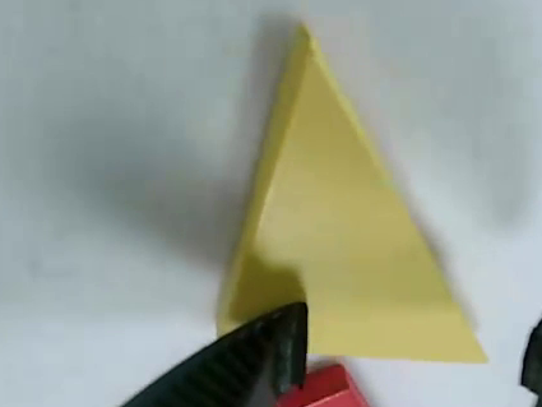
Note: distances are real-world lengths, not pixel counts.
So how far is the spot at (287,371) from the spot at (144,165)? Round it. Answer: 5 cm
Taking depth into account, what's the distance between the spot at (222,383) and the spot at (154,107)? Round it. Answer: 5 cm
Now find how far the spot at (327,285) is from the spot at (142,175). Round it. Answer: 4 cm
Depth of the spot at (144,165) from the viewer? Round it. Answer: 11 cm
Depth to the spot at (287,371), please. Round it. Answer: 12 cm
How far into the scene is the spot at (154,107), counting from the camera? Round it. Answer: 11 cm
